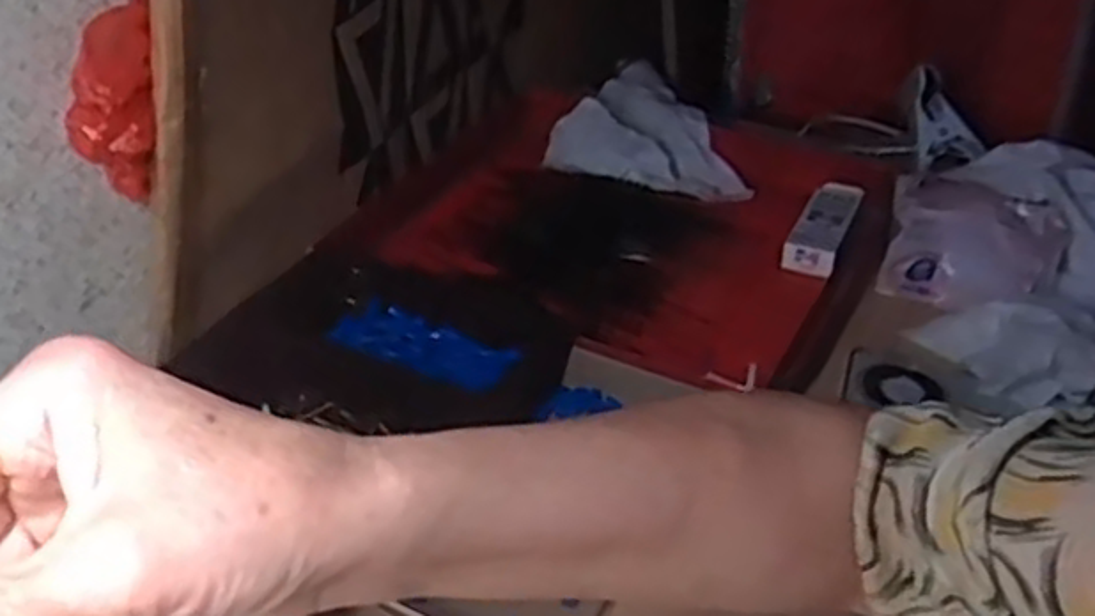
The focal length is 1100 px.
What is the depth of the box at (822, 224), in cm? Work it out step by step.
Endpoints: (839, 182), (801, 273)
Real size ~ 8.2 cm
Size in the image = sqrt((839 - 801)**2 + (273 - 182)**2) = 99 px
Distance = focal length * real size / size in the image = 1100 * 8.2 / 99 = 91.1 cm
